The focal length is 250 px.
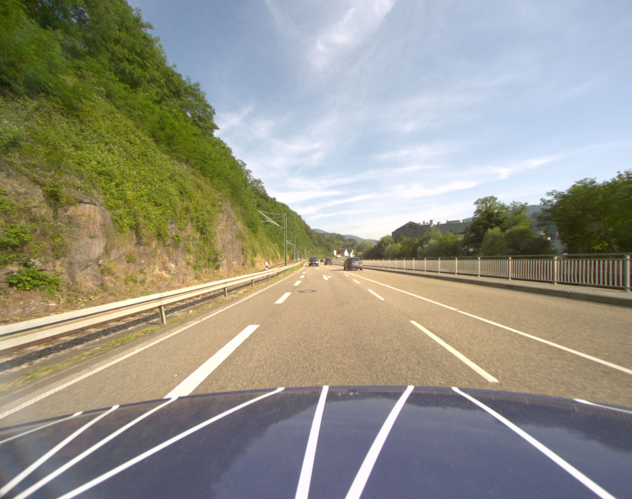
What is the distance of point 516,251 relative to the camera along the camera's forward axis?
121 ft

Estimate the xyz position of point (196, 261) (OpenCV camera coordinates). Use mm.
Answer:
(-10703, 1149, 23136)

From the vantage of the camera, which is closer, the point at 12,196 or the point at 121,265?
the point at 12,196

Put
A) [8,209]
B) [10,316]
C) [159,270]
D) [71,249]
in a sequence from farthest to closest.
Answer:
[159,270] → [71,249] → [8,209] → [10,316]

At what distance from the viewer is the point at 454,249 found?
55.2 m

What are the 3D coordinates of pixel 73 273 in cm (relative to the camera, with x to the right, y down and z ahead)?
(-1032, 105, 1115)

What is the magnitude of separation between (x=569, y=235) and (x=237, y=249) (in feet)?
161

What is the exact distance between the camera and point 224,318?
7518 mm

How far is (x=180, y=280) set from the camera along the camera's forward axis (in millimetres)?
17834

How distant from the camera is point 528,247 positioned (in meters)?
35.8

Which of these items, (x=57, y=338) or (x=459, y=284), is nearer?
(x=57, y=338)

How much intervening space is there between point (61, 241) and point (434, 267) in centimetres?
2135

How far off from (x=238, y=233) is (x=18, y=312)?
89.8 feet

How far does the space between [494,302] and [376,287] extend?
19.1 feet

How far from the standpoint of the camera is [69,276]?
10712mm

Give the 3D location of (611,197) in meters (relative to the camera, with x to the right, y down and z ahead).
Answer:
(37.04, -6.51, 30.20)

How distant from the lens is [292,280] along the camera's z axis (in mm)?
19271

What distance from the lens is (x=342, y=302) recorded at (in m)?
9.37

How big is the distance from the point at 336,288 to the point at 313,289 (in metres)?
1.33

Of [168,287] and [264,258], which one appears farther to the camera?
[264,258]

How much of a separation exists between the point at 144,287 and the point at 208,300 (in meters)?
6.12

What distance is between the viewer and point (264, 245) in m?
65.7

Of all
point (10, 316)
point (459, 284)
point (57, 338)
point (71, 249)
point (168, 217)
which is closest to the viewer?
point (57, 338)
